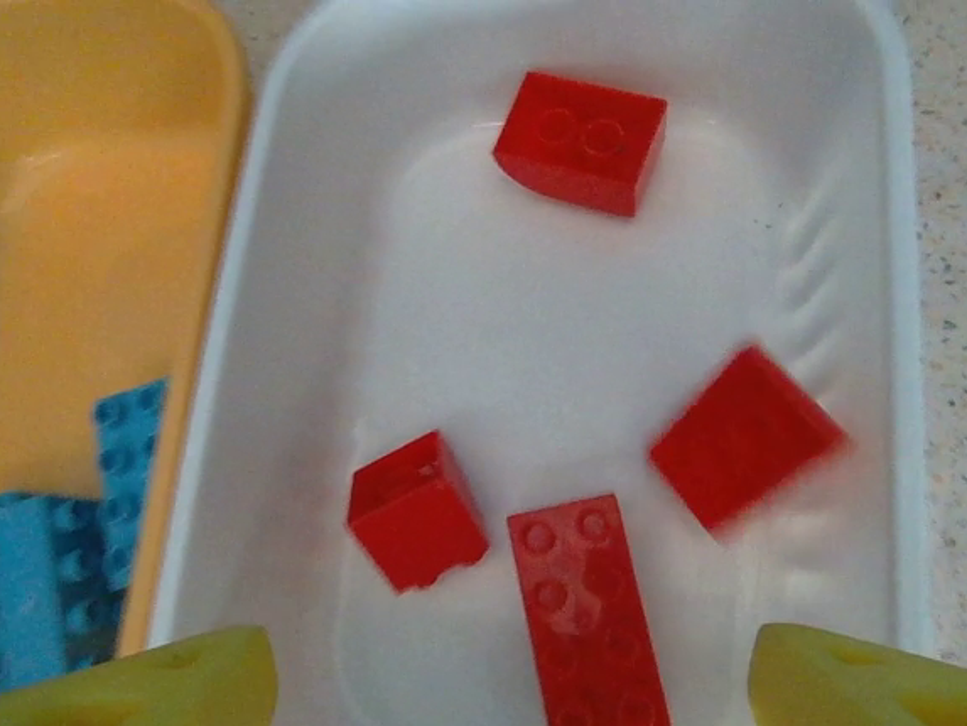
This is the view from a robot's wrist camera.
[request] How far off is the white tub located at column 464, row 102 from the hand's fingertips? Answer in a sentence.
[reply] It measures 188 mm.
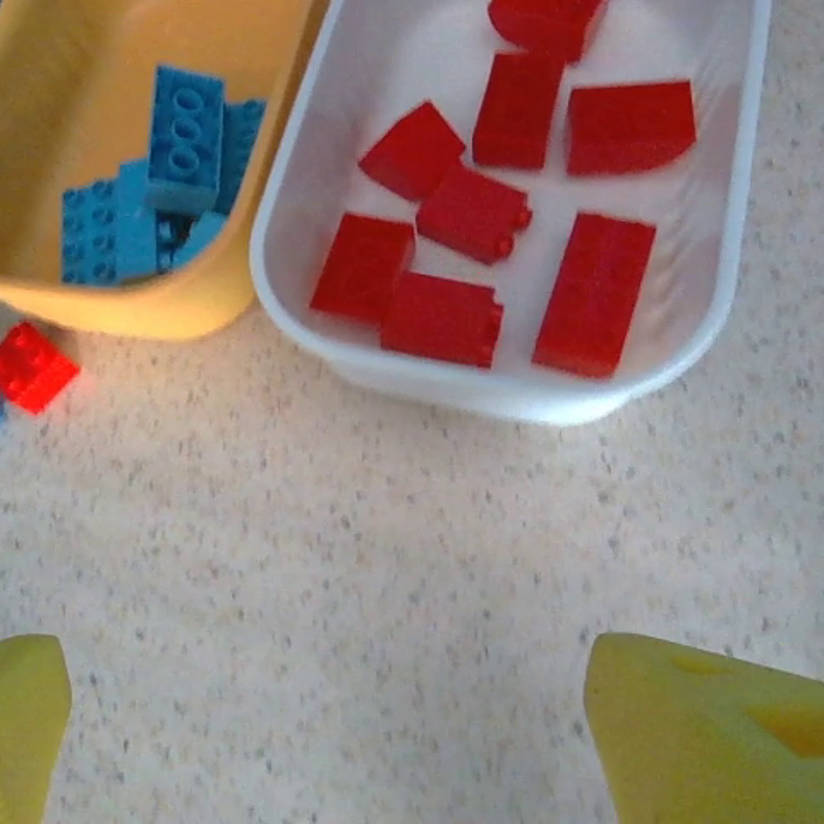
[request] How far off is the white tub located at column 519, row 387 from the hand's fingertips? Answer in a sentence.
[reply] It measures 142 mm.
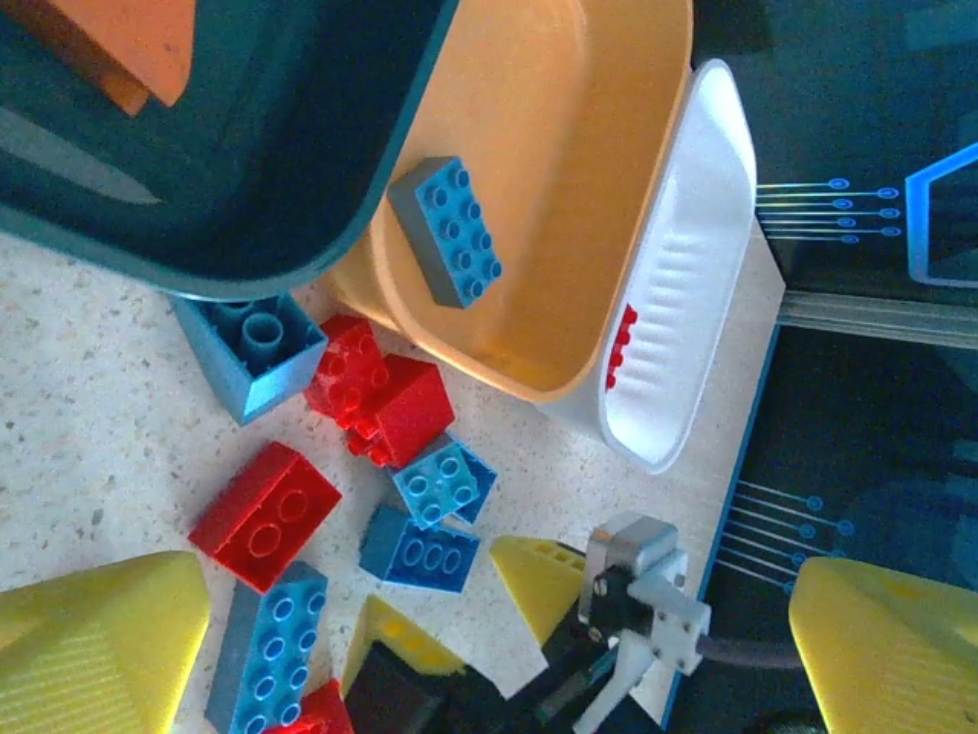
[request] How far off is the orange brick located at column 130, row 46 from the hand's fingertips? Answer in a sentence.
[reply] It measures 159 mm.
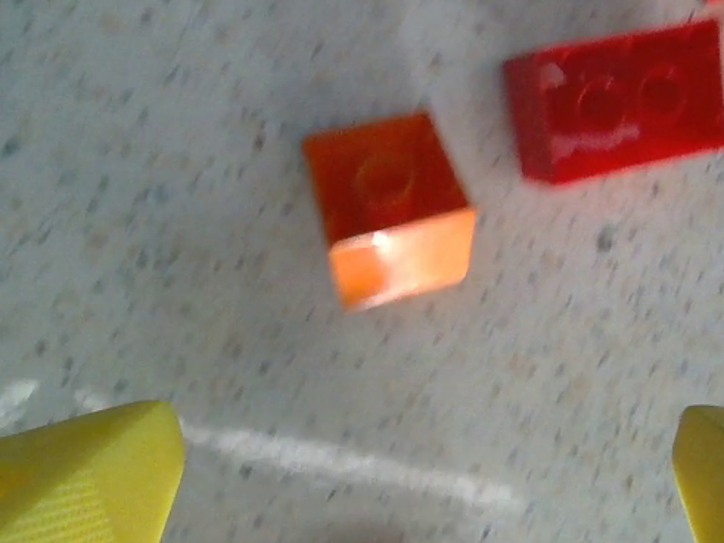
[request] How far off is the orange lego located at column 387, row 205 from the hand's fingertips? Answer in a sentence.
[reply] It measures 48 mm.
